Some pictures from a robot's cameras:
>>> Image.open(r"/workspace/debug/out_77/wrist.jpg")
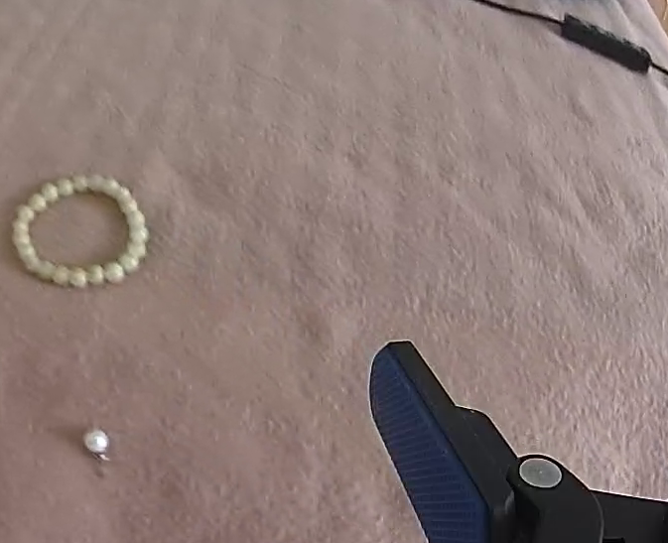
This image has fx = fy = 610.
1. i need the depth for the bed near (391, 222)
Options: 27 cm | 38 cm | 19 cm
27 cm
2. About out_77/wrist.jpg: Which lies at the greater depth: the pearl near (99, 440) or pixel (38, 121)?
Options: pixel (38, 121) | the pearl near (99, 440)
pixel (38, 121)
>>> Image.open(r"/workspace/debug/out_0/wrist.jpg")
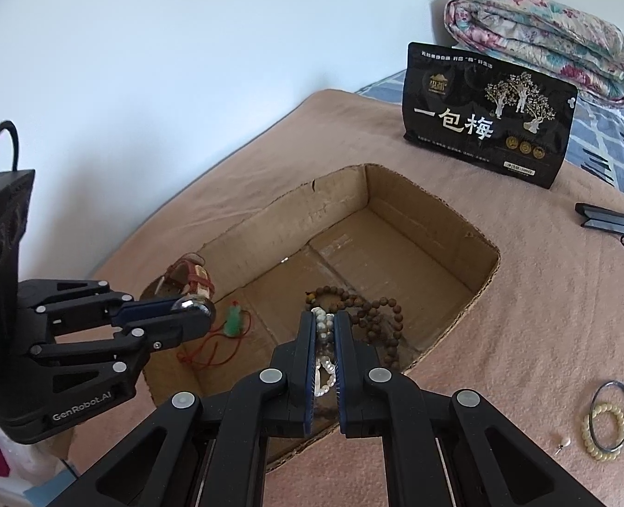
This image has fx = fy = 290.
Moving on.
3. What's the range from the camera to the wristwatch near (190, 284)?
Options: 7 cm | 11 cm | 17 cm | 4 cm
17 cm
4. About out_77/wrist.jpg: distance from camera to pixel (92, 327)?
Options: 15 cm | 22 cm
22 cm
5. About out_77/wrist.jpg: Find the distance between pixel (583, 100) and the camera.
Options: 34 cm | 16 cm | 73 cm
34 cm
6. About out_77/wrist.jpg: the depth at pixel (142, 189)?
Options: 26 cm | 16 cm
26 cm
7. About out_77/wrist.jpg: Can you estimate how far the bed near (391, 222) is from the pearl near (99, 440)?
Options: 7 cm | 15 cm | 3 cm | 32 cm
15 cm
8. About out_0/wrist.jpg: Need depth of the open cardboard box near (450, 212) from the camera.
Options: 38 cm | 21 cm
21 cm
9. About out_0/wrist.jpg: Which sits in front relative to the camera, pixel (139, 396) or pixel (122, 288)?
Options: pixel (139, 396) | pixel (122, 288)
pixel (139, 396)
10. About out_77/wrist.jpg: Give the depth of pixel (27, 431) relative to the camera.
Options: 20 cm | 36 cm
20 cm
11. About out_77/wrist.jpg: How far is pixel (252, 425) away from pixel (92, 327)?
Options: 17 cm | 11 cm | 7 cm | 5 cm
7 cm
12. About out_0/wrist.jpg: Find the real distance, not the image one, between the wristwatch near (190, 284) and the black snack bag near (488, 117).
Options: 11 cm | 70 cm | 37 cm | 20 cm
37 cm
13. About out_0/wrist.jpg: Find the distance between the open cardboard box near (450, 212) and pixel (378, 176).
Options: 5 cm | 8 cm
8 cm
